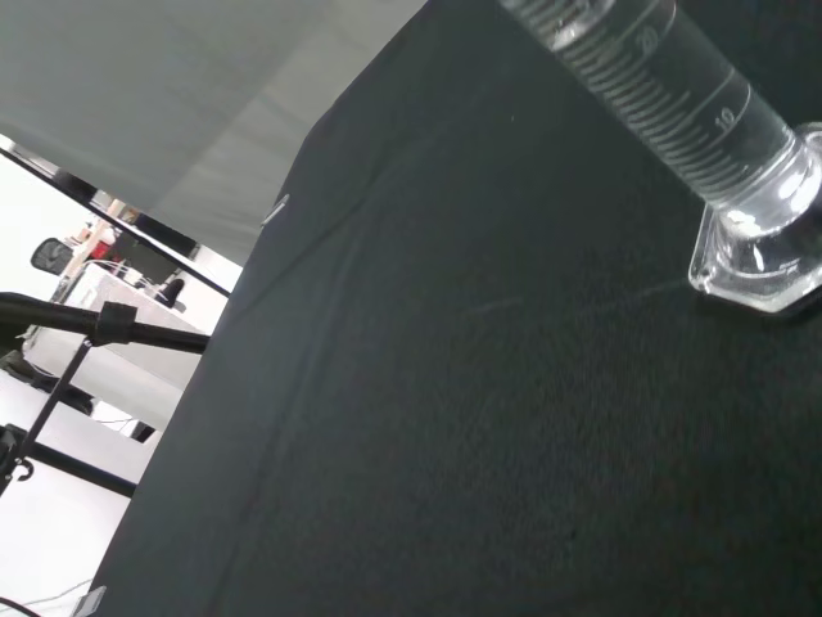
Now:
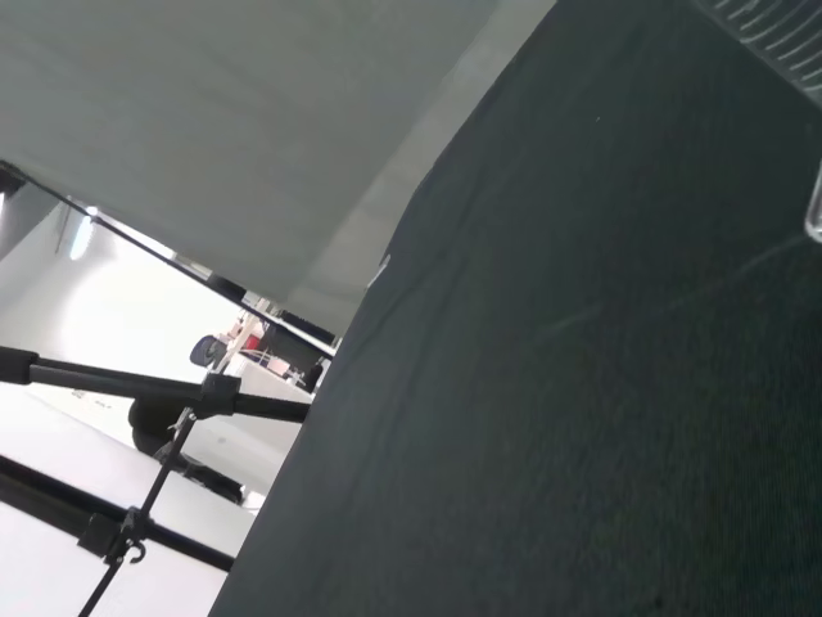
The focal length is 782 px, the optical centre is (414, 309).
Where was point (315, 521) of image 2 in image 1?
[237, 451]
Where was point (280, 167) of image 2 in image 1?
[152, 74]
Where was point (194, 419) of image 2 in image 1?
[89, 346]
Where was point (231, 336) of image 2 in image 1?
[78, 240]
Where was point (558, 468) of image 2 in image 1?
[488, 430]
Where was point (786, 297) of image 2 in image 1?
[670, 324]
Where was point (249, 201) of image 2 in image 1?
[116, 106]
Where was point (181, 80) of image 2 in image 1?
out of view
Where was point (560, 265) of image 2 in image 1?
[482, 253]
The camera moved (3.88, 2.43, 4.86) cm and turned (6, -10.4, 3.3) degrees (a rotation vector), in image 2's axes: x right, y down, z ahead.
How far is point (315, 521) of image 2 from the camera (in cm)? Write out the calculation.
In image 1: (237, 451)
Lens distortion: small
Without the rotation = (237, 451) rotated by (-6, 10.4, -3.3) degrees = (390, 539)
Shift in x = 390 − 315 = 75 px
Pixels from centre = 390 − 414 = -24 px
Depth = (focal length × move right − pixels from centre × move ahead) ÷ shift = (782 × 3.88 − (-24) × 4.86) ÷ 75 = (3034.16 − (-116.64)) ÷ 75 = 3150.8 ÷ 75 = 42.0 cm
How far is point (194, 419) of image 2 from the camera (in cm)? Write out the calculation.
In image 1: (89, 346)
Lens distortion: small
Without the rotation = (89, 346) rotated by (-6, 10.4, -3.3) degrees = (248, 439)
Shift in x = 248 − 194 = 54 px
Pixels from centre = 248 − 414 = -166 px
Depth = (focal length × move right − pixels from centre × move ahead) ÷ shift = (782 × 3.88 − (-166) × 4.86) ÷ 54 = (3034.16 − (-806.76)) ÷ 54 = 3840.92 ÷ 54 = 71.1 cm
